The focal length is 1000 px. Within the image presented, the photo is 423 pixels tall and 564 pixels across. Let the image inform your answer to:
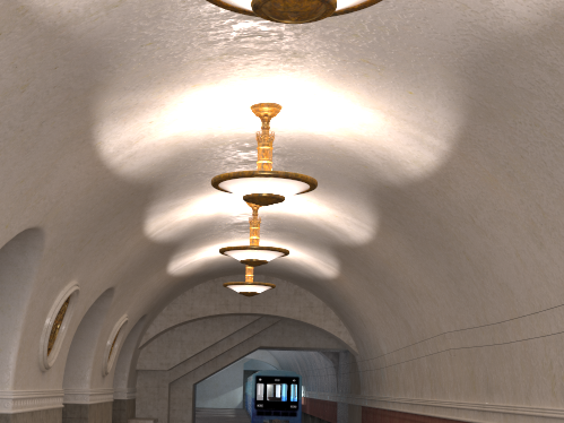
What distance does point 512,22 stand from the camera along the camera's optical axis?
6.48 m

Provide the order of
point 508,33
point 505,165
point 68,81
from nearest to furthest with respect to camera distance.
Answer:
point 508,33, point 68,81, point 505,165

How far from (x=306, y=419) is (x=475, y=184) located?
35.2 m

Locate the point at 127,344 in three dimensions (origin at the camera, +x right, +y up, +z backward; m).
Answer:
(-3.55, -3.04, -22.65)

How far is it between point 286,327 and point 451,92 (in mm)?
18555

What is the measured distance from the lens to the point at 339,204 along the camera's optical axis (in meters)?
13.5

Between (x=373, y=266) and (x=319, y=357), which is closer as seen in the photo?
(x=373, y=266)

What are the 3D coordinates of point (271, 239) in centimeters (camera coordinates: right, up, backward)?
(-19, -50, -1805)

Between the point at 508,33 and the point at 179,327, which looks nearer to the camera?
the point at 508,33

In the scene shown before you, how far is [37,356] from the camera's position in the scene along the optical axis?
477 inches

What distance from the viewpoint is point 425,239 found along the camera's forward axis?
1237cm

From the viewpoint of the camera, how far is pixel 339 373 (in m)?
29.6

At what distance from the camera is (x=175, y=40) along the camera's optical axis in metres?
7.53

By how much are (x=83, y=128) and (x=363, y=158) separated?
358 centimetres

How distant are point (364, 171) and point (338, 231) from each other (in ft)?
13.2

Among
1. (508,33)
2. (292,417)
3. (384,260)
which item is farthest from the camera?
(292,417)

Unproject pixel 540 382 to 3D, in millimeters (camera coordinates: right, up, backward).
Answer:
(2594, -1726, -10190)

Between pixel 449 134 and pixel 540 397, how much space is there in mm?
3077

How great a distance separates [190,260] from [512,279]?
32.2ft

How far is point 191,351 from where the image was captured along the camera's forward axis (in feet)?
79.9

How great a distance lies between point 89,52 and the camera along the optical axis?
7057mm

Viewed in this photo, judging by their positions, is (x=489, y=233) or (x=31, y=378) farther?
(x=31, y=378)

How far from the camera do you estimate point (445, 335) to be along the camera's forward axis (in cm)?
1412
